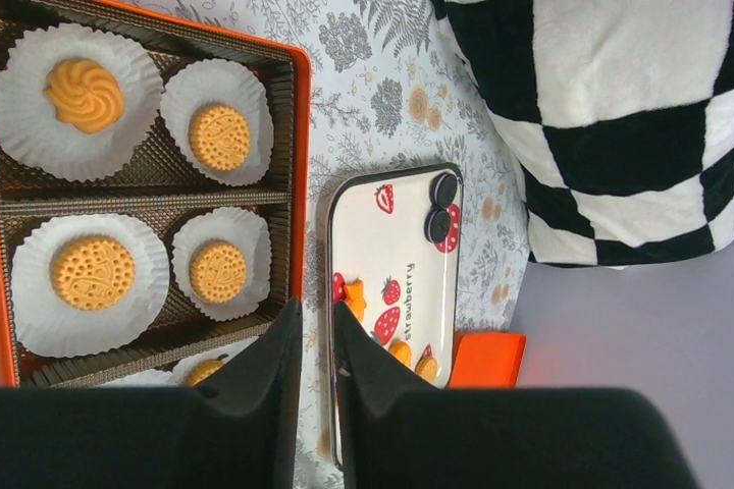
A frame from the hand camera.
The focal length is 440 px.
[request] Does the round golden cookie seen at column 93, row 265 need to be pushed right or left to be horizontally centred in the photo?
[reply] Right.
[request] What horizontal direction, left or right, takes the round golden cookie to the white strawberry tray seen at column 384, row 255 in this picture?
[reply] Right.
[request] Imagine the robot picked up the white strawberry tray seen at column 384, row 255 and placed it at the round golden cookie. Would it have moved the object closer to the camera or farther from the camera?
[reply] Closer.
